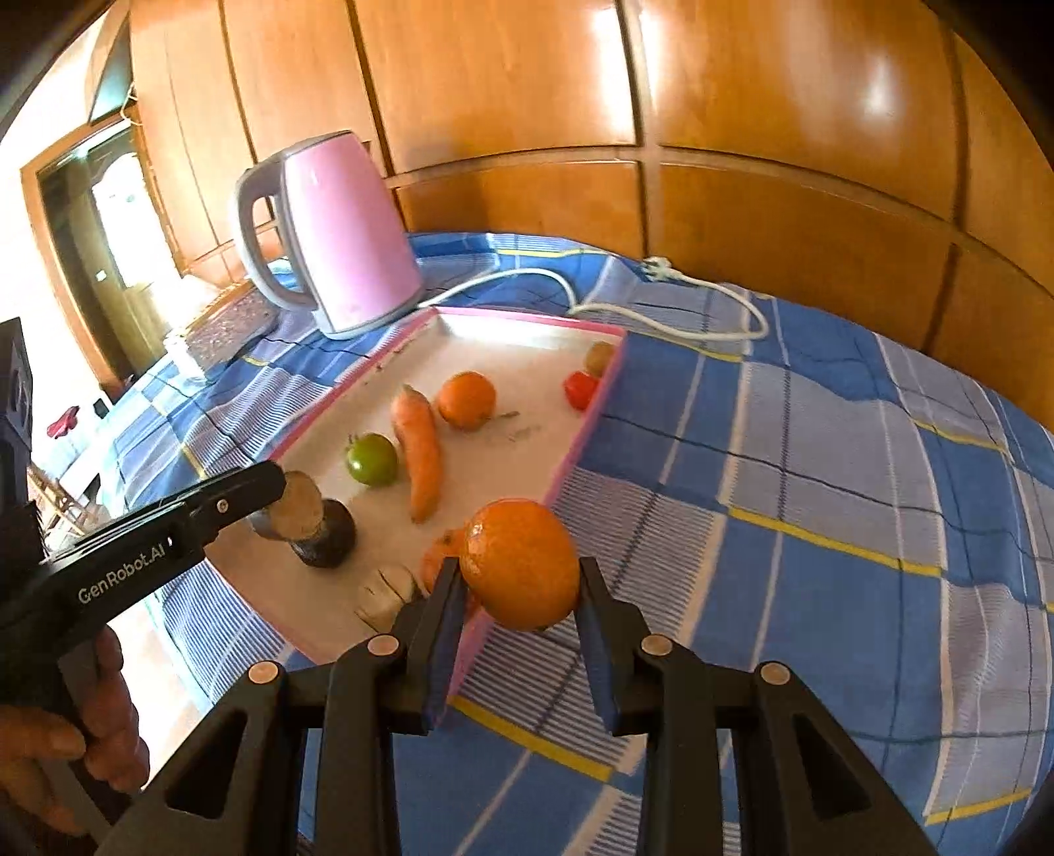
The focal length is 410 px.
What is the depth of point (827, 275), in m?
0.322
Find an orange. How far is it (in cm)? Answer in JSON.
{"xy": [520, 560], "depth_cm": 10.0}
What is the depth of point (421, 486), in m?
0.229
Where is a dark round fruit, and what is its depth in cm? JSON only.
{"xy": [329, 537], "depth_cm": 20.1}
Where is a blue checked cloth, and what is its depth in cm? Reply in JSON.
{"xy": [823, 494], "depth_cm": 20.1}
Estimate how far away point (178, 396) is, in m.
0.478
